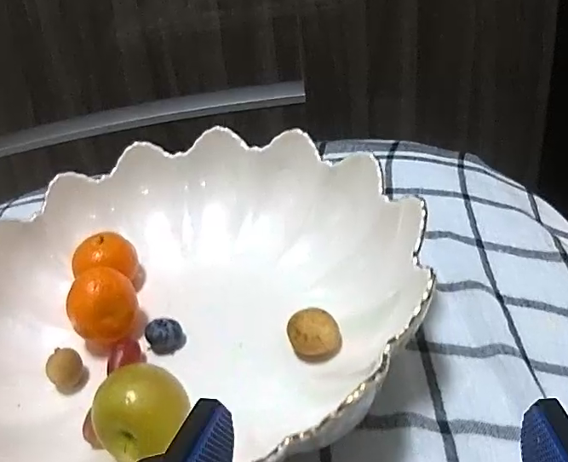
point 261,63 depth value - 775 millimetres.
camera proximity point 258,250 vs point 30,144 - Point 258,250.
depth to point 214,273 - 350 millimetres.
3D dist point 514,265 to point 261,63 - 569 millimetres.
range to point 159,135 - 827 millimetres.
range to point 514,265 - 313 millimetres.
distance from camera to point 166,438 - 213 millimetres.
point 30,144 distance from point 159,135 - 235 millimetres.
